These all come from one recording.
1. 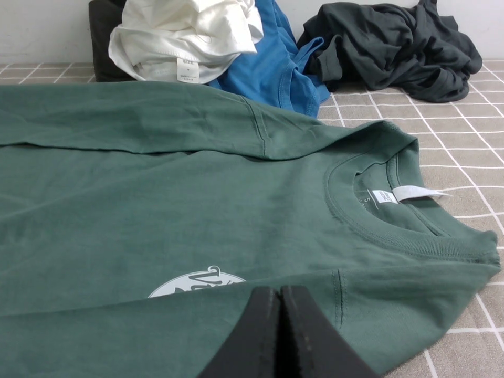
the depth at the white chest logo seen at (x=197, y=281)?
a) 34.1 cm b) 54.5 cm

a

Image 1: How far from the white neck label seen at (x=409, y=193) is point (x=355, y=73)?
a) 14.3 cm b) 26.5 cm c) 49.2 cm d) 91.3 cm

b

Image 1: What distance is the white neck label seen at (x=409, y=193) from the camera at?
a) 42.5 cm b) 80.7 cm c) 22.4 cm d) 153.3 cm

a

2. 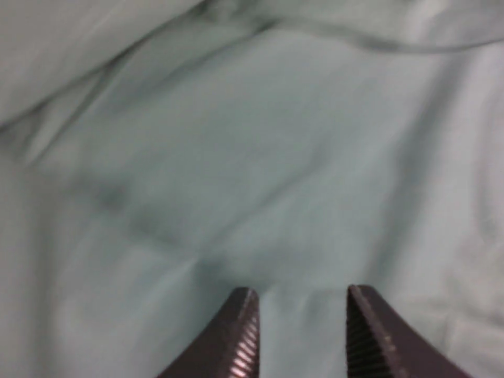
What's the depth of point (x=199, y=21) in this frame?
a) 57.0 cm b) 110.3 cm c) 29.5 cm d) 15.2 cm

c

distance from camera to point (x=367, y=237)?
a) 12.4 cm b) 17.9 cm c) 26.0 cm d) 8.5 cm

c

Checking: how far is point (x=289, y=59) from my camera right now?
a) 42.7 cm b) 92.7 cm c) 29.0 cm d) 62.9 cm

c

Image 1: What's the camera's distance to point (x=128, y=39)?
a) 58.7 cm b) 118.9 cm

a

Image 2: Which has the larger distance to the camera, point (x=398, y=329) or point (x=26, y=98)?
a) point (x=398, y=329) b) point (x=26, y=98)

b

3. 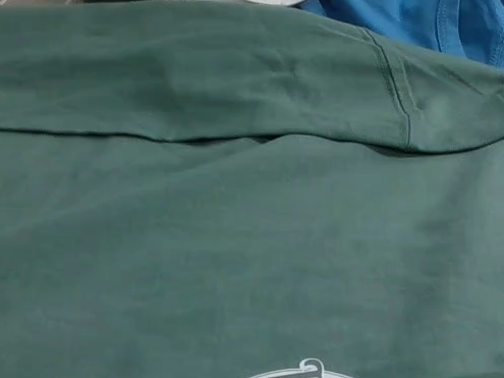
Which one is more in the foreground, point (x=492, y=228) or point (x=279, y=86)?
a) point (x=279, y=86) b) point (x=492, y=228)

b

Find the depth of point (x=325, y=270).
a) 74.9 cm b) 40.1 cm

b

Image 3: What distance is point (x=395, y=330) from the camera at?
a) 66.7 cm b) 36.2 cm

b

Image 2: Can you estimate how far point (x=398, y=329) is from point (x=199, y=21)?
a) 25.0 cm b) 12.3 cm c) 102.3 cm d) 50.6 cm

a

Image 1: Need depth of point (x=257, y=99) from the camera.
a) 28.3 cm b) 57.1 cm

b

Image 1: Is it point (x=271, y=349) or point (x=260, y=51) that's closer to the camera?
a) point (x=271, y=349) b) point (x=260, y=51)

a

